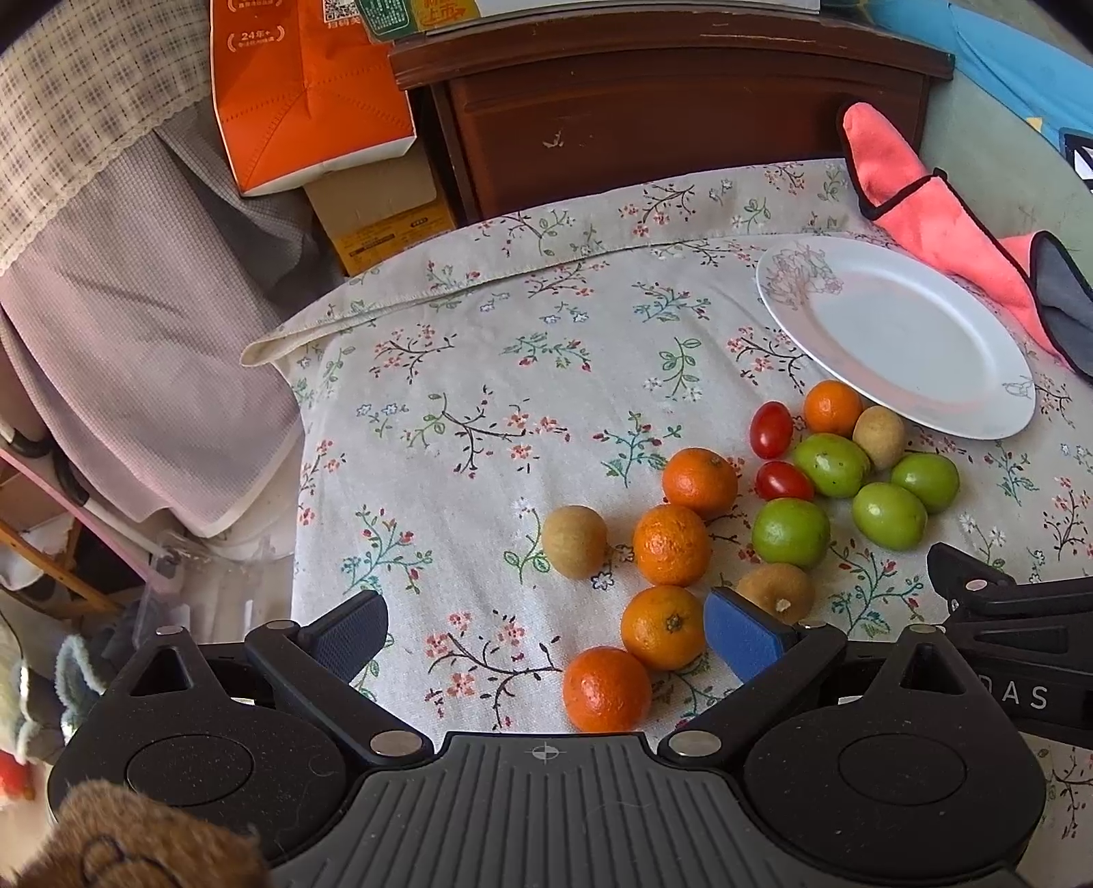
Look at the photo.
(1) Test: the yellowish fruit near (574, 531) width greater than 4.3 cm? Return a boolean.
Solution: False
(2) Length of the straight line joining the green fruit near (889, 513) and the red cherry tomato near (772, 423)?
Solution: 6.9 cm.
